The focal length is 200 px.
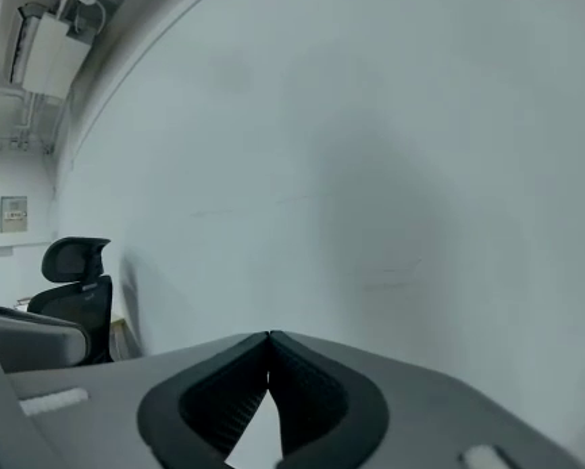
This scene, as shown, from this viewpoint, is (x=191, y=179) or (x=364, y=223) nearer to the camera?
(x=364, y=223)

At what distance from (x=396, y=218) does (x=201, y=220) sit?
525 mm

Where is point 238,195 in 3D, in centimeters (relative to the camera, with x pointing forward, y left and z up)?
(52.6, 14.3, 10.5)

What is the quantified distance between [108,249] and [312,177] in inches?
52.52

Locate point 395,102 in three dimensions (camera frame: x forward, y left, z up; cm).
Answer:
(35.8, -21.4, 27.0)

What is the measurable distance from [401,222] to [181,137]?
72.0 cm

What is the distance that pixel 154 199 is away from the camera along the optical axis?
704mm

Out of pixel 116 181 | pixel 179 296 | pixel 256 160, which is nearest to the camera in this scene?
pixel 256 160

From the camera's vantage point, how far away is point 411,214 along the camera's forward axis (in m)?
0.365

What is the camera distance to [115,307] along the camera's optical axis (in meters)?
1.035

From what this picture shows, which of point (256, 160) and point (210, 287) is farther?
point (210, 287)

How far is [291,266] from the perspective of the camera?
473 mm

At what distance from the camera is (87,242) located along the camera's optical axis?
648mm

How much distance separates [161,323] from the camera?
754mm

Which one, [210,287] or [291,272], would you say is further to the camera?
[210,287]

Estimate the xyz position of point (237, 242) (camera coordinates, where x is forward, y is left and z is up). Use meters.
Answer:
(0.536, 0.149, -0.022)

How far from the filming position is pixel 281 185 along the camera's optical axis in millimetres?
472

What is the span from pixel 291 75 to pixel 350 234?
0.421 meters

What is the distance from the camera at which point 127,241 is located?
0.848 metres

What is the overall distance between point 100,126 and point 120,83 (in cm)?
38.4

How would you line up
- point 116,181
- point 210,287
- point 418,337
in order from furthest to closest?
point 116,181 → point 210,287 → point 418,337

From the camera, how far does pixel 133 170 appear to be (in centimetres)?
78.7

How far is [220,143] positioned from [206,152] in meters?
0.063
